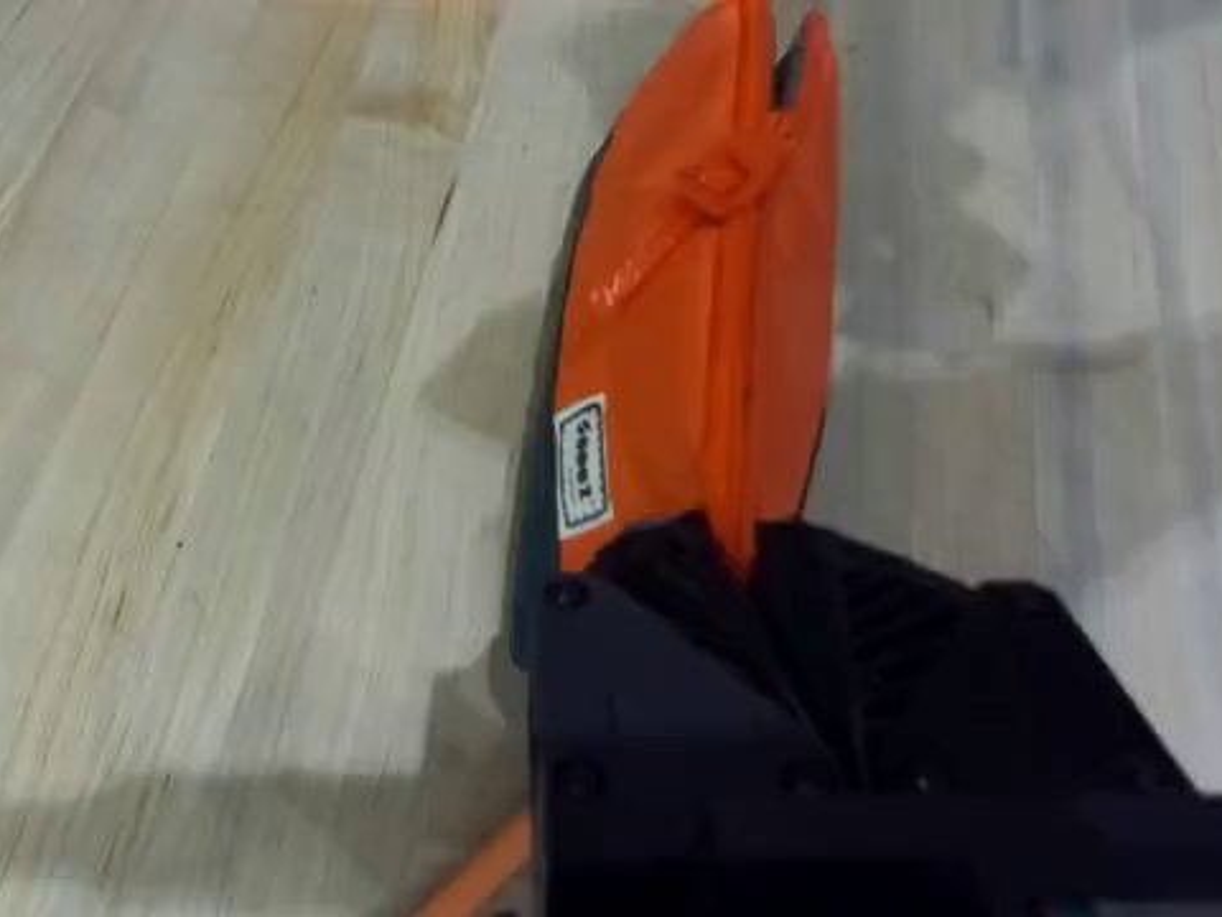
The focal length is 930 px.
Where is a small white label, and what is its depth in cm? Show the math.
Location: (581, 421)
Edges: (582, 401), (585, 531)
Apparent size = √((585 − 582)² + (531 − 401)²) = 130 px
Actual size ≈ 3.3 cm
Depth = focal length × actual size / apparent size = 930 × 3.3 / 130 = 23.6 cm
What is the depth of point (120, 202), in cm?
31.8
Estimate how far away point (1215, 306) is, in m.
0.37
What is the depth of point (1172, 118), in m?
0.41
